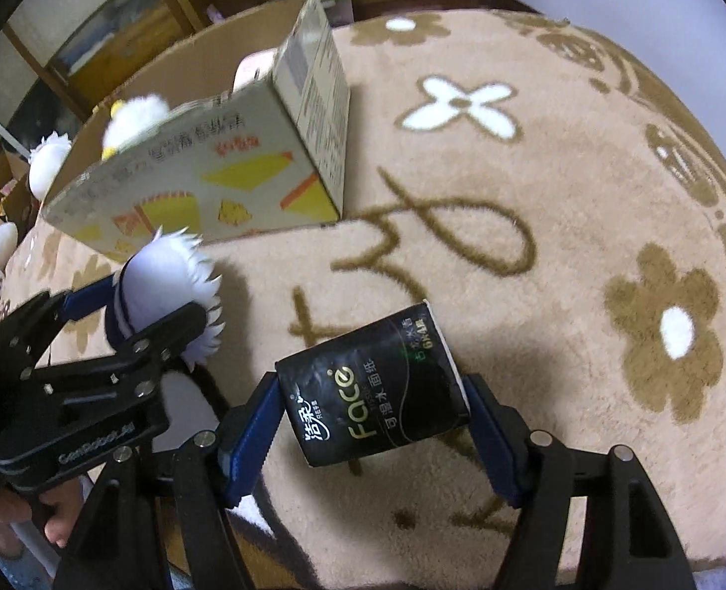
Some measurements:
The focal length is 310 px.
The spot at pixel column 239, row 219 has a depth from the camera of 17.9 cm.
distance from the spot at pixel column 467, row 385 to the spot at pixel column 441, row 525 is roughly 9.2 cm
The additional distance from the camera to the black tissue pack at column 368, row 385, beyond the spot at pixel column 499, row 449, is 2.9 cm.
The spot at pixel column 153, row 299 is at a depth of 13.2 cm.
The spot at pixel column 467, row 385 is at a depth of 10.0 cm.
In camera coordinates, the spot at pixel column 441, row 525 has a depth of 12.4 cm.
